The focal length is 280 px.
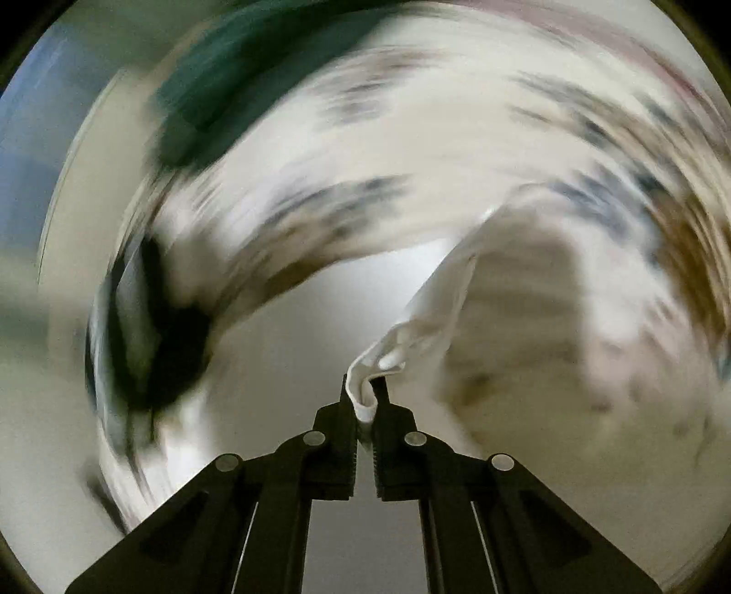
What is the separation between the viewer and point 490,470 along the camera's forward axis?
54mm

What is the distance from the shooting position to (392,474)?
6.2 centimetres

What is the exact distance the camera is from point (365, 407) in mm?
84

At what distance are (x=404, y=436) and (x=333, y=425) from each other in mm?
22

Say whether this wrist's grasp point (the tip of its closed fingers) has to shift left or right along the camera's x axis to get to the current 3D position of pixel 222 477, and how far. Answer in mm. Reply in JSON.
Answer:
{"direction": "left", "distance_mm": 37}

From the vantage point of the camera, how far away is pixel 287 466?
0.058 meters

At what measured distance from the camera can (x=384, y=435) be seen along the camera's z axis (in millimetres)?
74

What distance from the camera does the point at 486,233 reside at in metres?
0.143

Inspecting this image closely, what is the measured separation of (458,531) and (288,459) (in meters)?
0.044

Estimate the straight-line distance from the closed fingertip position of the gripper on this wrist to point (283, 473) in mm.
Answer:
77

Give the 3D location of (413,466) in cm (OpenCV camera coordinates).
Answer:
(1.2, 4.0, 6.3)

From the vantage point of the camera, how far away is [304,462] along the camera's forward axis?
0.201 feet

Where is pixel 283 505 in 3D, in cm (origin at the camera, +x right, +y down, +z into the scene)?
(-1.7, 4.0, 4.6)

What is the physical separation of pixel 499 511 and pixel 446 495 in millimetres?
14

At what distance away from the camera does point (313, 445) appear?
0.217 feet

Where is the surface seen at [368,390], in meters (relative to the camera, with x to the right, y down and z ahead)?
(0.001, 0.026, 0.091)

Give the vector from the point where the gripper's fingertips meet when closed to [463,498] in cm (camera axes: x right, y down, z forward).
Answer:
(1.9, 0.2, -8.3)

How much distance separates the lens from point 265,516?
42 millimetres

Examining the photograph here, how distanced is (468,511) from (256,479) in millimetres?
50

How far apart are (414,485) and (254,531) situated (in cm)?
3.9
